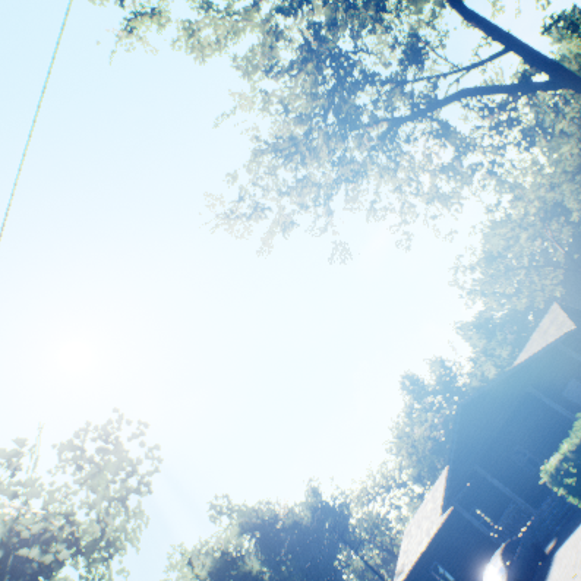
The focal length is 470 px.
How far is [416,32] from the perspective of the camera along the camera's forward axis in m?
20.5

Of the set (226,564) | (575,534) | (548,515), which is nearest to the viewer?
(575,534)

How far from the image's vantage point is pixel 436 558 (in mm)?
29134

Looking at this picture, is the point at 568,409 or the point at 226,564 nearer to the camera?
the point at 568,409

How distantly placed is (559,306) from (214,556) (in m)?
65.6

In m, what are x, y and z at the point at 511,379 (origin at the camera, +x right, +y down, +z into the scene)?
(10.87, 4.39, 21.71)

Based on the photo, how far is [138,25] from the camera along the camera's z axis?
50.0 ft

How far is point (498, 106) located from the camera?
60.5 feet

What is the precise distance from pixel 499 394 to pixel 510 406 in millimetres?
715

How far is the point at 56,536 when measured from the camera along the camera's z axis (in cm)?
1757

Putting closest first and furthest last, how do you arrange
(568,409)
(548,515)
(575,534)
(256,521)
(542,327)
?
(575,534), (548,515), (568,409), (542,327), (256,521)

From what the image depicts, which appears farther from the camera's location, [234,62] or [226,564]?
[226,564]

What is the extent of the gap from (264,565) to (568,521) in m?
67.2

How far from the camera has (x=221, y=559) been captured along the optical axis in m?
71.9

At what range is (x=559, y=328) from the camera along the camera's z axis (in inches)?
997

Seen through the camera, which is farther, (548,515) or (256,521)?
(256,521)

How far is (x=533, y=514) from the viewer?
68.9 ft

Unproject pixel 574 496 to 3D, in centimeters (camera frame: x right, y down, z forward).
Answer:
(805, 583, 1223)

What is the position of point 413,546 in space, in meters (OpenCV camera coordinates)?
(8.62, 17.72, 30.86)

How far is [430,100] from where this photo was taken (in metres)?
21.3

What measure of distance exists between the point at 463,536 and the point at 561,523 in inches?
413

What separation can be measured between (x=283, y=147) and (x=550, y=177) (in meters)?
38.1

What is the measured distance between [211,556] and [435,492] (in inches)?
2068
